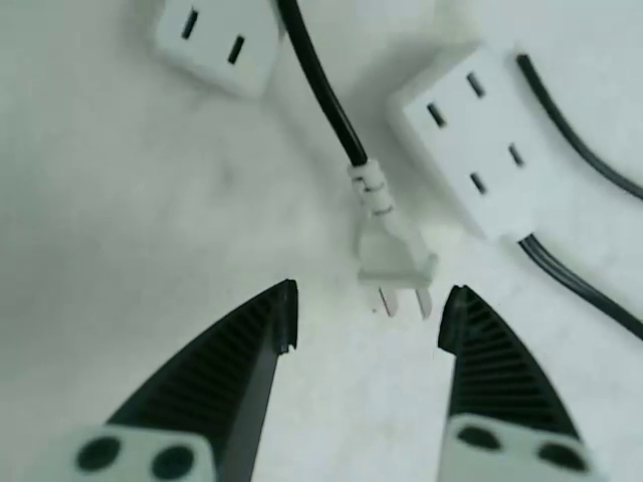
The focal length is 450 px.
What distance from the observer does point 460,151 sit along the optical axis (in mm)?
123

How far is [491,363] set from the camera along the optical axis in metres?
0.097

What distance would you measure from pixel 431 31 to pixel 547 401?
0.342 ft

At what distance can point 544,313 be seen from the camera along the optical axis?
0.160 meters

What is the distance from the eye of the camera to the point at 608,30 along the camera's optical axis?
0.136 m

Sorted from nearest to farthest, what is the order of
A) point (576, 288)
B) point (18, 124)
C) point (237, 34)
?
1. point (237, 34)
2. point (18, 124)
3. point (576, 288)

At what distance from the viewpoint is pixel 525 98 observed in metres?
0.140

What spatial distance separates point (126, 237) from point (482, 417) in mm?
117

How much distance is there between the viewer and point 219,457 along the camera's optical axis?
75 millimetres

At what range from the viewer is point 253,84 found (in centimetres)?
11.6

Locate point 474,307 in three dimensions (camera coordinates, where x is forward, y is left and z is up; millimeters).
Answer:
(116, -37, -17)

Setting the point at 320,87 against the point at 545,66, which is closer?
the point at 320,87

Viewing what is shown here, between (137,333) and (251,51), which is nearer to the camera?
(251,51)

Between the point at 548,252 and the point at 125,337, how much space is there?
0.145 metres

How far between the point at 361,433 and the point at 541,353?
0.072 metres

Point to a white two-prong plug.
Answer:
[396, 251]

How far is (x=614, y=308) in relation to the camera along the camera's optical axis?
0.516 ft

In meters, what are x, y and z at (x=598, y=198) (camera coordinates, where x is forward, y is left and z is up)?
(0.150, -0.088, 0.014)
